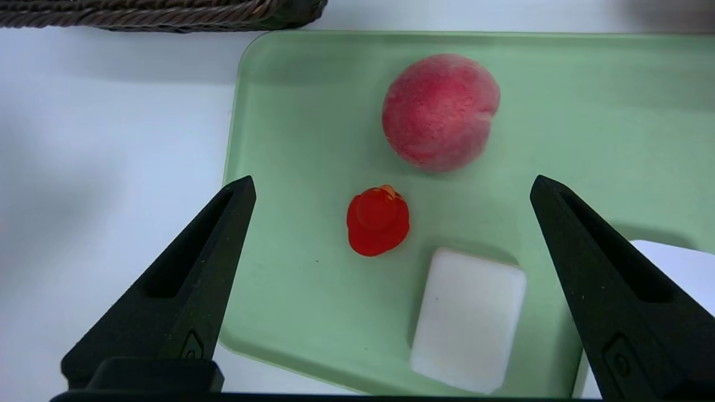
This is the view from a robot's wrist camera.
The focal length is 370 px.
how much behind the point at (229, 257) is the red duck located at (379, 220)
Answer in mm. Digits only.
Answer:
138
Determine the additional camera distance of the point at (39, 85) over the point at (664, 147). Answer in mm. Digits only.
Answer:
180
Q: distance between the point at (618, 322) and the point at (678, 145), in mm? Digits only.
Answer:
216
Which is closer to where the photo was taken from, the white block located at (468, 317) or the point at (29, 283)?
Answer:
white block located at (468, 317)
